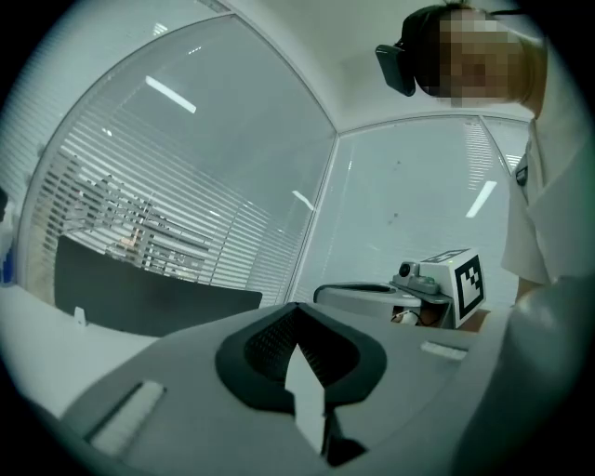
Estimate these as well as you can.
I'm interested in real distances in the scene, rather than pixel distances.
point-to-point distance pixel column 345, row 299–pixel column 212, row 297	61 cm
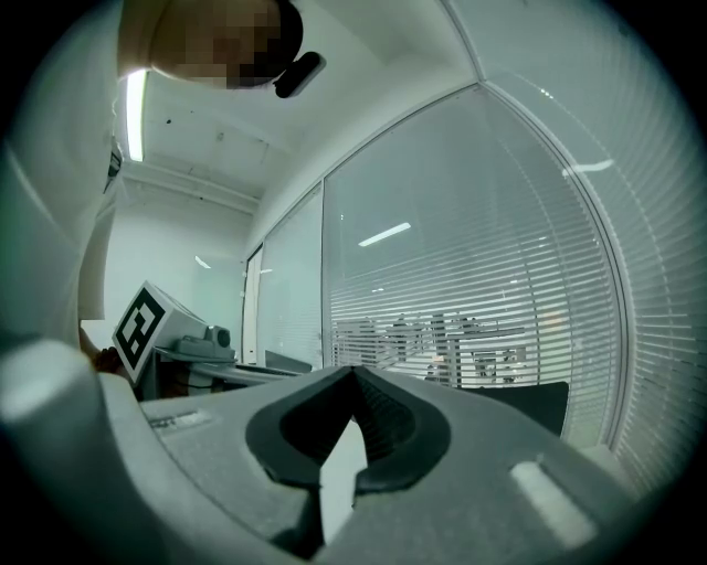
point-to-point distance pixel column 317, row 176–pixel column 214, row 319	219 cm
